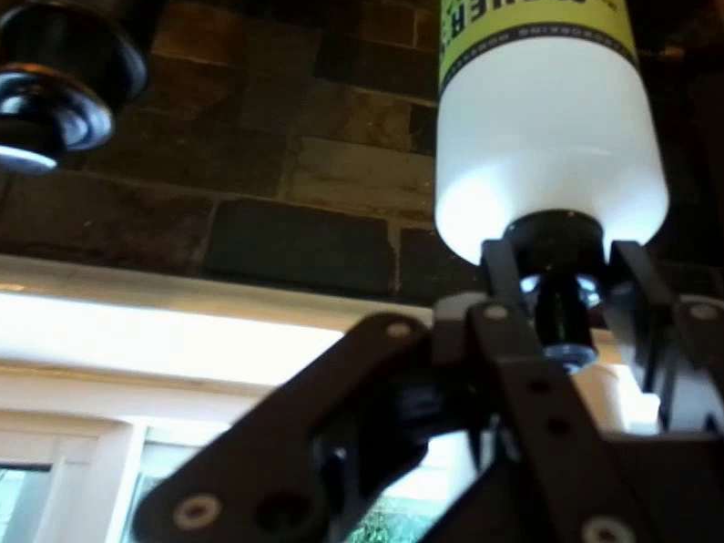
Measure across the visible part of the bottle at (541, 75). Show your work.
Real size ~ 5.7 cm
Edge pixels: (440, 75), (639, 75)
Size in the image = 639 - 440 = 199 px
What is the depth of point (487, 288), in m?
0.145
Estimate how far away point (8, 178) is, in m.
0.341
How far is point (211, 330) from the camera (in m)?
0.316
